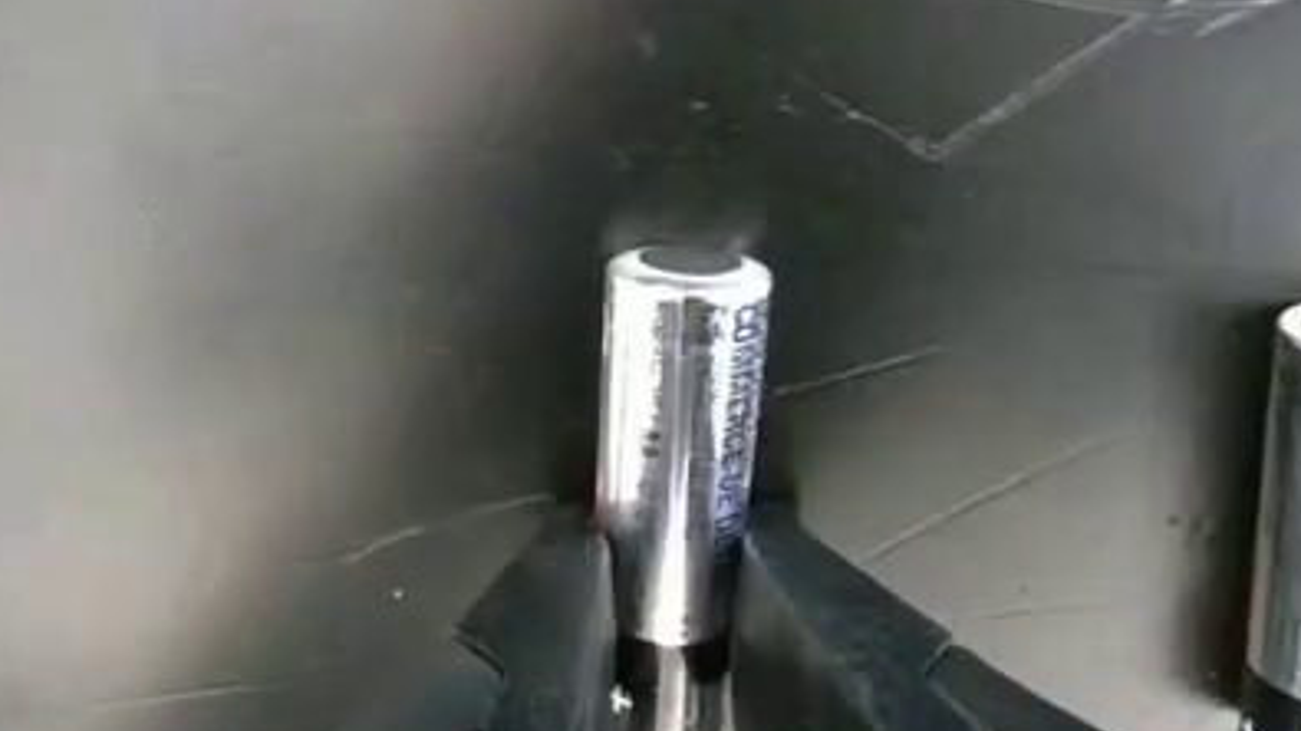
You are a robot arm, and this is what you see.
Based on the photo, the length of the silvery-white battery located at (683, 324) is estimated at 4 centimetres.
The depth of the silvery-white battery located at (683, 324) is 9 centimetres.
